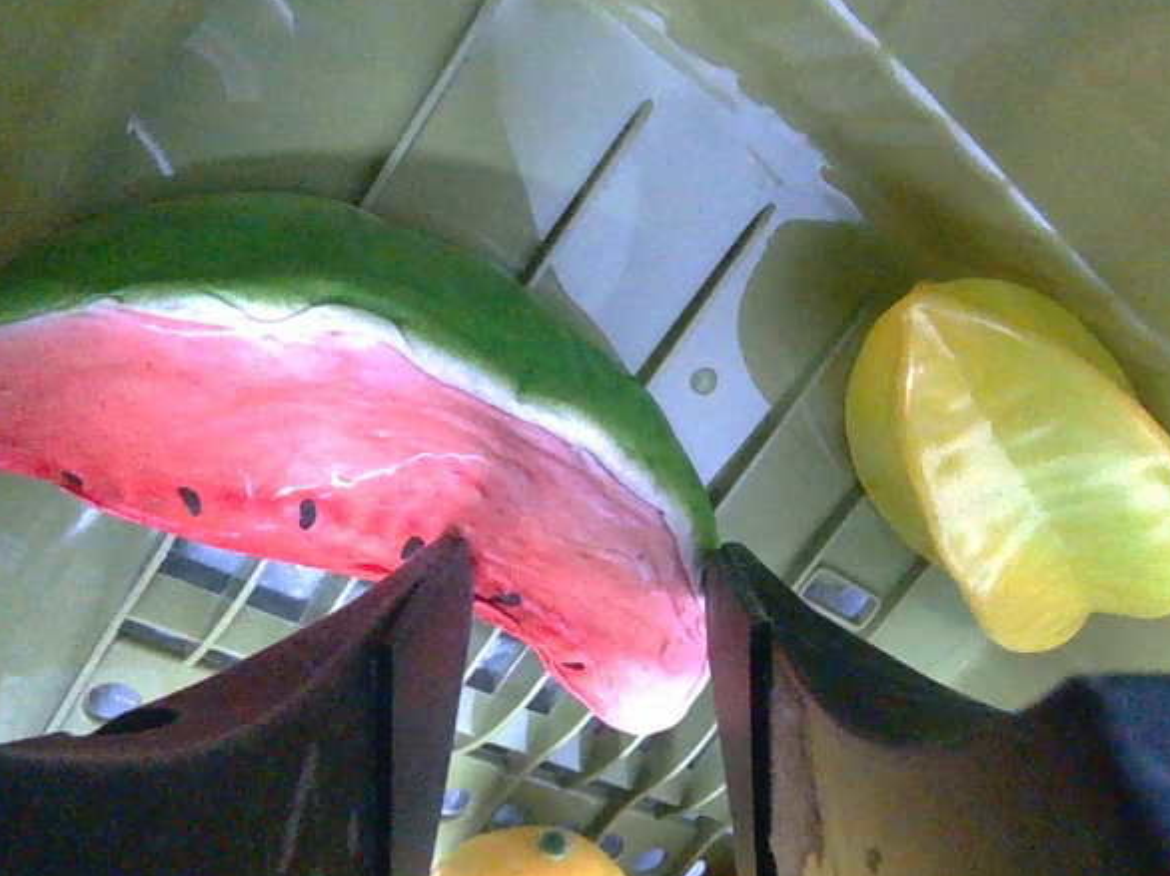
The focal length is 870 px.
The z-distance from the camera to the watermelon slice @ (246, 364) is 4.7 inches.
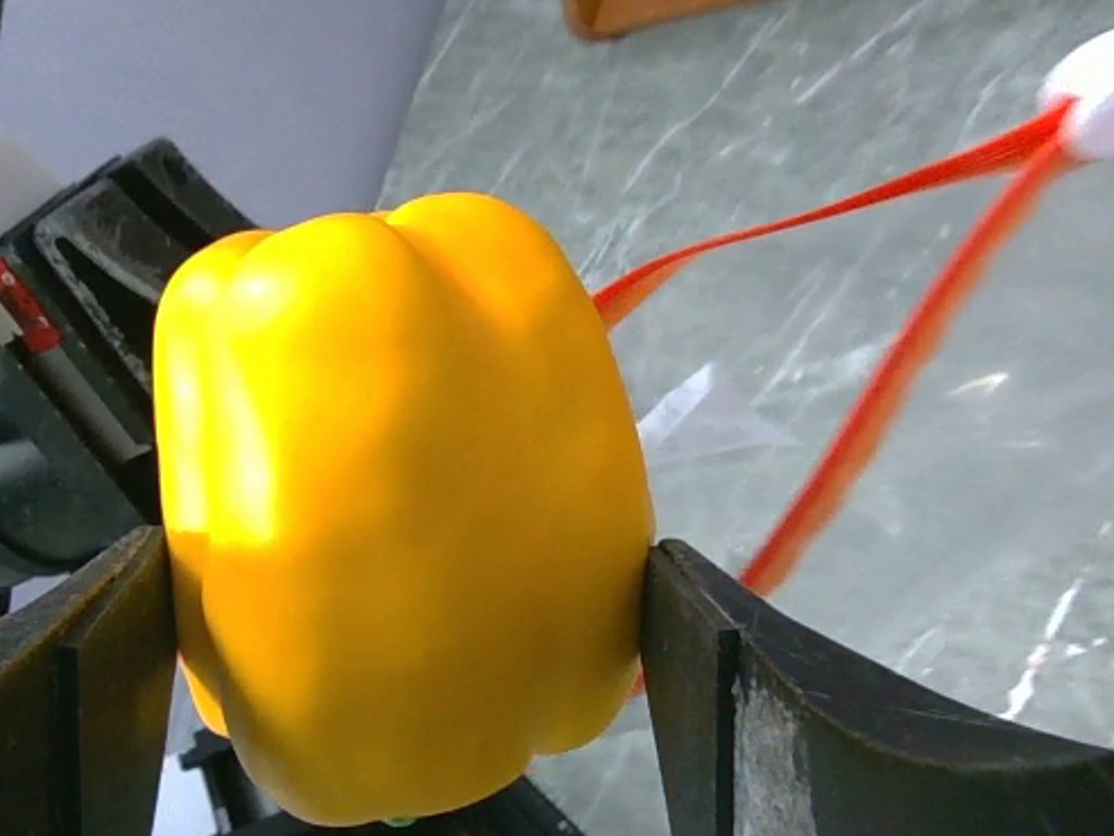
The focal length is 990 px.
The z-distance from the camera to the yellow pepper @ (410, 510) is 4.8 inches.
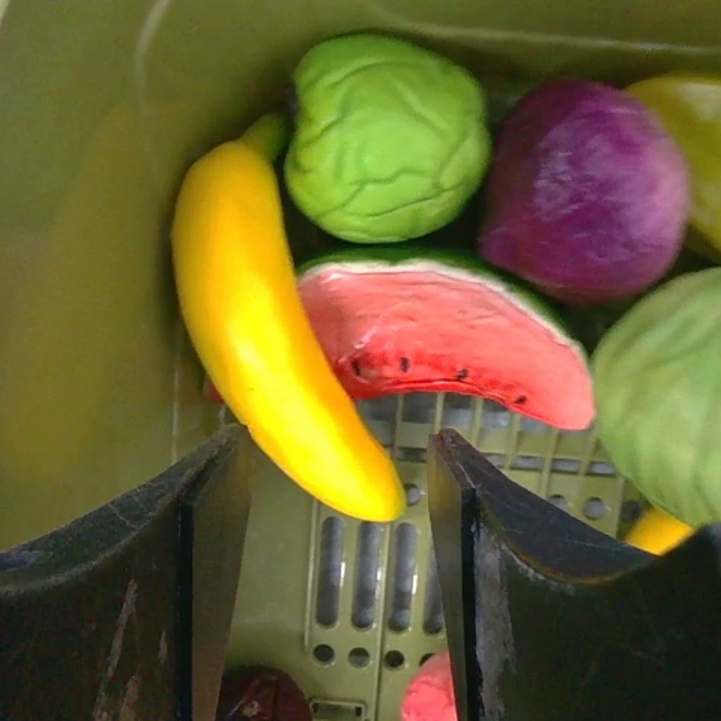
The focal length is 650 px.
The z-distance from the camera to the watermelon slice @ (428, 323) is 8.9 inches.
